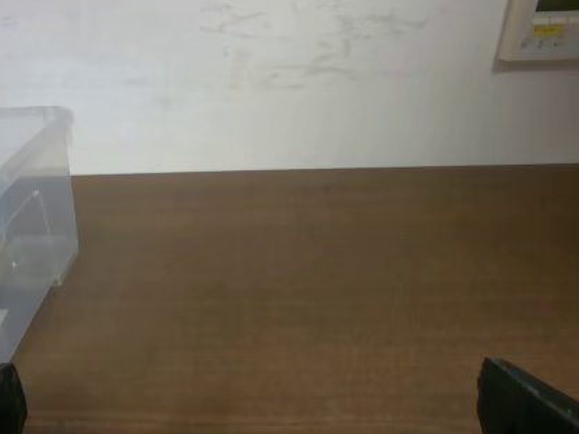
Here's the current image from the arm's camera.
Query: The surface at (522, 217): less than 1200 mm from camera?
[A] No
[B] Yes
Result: B
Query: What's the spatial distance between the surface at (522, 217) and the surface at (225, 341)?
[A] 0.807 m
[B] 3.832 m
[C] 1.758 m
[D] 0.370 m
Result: D
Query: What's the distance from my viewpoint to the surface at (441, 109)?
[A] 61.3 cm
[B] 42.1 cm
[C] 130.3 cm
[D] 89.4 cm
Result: A
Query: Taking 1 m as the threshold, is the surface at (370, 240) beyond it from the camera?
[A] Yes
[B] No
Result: B
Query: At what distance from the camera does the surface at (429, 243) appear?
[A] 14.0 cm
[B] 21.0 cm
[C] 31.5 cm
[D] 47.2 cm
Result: D
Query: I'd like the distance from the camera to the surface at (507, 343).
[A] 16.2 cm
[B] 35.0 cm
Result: B
